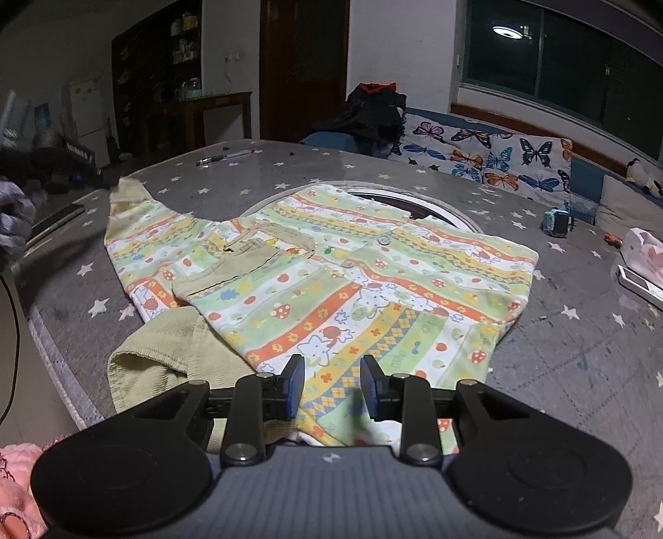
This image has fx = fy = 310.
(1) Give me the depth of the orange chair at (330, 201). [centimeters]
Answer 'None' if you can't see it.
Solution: None
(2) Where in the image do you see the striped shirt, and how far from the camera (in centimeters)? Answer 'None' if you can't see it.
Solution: (352, 286), 24.1 cm
